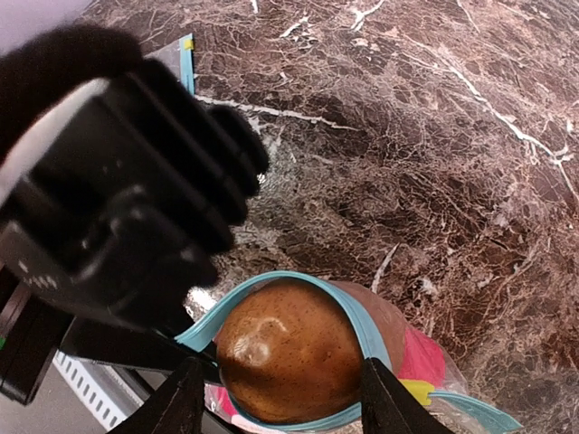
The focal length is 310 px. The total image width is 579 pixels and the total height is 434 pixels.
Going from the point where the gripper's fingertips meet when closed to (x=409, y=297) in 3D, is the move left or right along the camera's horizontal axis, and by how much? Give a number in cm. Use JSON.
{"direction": "right", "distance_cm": 9.2}

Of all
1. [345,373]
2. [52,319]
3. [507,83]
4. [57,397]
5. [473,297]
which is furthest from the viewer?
[57,397]

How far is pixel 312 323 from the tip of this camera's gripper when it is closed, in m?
0.021

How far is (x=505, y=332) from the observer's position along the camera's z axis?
0.600 ft

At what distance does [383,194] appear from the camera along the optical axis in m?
0.225

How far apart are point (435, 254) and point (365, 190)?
0.235 feet

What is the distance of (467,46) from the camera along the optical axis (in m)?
0.234

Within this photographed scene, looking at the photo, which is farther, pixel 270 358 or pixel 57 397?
pixel 57 397

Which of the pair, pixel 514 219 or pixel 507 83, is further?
pixel 507 83

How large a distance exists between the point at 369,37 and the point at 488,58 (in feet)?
0.400

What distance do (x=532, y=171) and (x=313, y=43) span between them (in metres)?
0.231

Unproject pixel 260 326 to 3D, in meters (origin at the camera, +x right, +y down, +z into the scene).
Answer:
(-0.007, 0.035, 0.096)

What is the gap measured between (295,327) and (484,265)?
18.1 cm

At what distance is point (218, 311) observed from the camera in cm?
11.3

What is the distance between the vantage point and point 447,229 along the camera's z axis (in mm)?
209

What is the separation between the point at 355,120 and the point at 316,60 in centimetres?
7.5

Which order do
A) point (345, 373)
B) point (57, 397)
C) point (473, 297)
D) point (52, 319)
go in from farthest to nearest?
point (57, 397) → point (473, 297) → point (345, 373) → point (52, 319)

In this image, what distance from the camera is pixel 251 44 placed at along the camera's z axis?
0.280 metres

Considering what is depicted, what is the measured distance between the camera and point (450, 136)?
0.729 feet

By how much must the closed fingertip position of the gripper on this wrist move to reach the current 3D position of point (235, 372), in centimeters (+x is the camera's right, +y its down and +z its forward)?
(-1.6, 0.1, 0.3)

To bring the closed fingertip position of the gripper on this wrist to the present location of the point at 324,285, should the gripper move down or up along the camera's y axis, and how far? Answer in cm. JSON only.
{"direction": "up", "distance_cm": 2.8}

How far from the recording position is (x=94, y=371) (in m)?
0.241

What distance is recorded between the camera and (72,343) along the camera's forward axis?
0.242 ft

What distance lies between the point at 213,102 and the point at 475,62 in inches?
10.02

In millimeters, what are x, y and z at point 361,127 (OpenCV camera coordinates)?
(65, -73, 239)

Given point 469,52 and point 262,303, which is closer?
point 262,303

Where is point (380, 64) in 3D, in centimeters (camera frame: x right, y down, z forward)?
(9.0, -13.8, 24.8)
